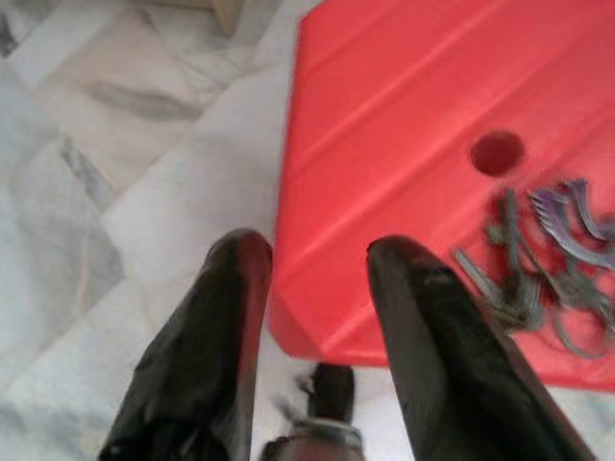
What distance is the keys at (544, 279) from the camera at? 19.6cm
Tell me how far into the scene the red stool at (424, 105) sits, measured from the camera. 23.6cm
What's the distance to the spot at pixel (591, 83) from the camera position? 22.8cm
